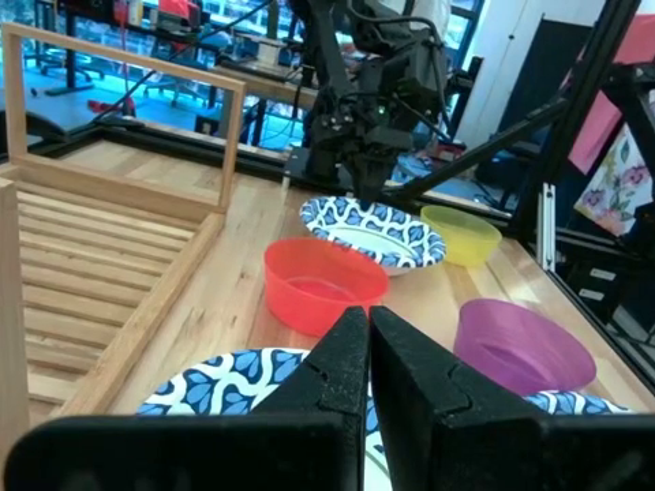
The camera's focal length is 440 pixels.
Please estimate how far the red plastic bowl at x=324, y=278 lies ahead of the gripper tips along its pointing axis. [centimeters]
33.3
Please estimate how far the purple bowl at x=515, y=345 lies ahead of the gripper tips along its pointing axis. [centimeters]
27.4
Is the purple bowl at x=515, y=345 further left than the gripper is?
No
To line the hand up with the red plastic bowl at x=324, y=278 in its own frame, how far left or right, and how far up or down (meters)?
left 0.014, down 0.132
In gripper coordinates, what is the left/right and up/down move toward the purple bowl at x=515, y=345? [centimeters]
right 17.2, down 17.7
